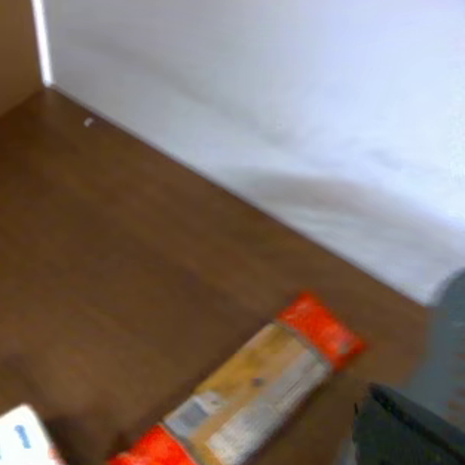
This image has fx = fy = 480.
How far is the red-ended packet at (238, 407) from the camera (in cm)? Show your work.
Physical size ≈ 8.4 cm
Opposite edges: (211, 375), (266, 438)
Size in the image = √((266 - 211)² + (438 - 375)²) = 84 px
Depth = focal length · physical size / size in the image = 480 · 8.4 / 84 = 48.0 cm
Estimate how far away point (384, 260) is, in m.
0.617
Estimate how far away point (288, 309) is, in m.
0.580
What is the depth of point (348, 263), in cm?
64.7
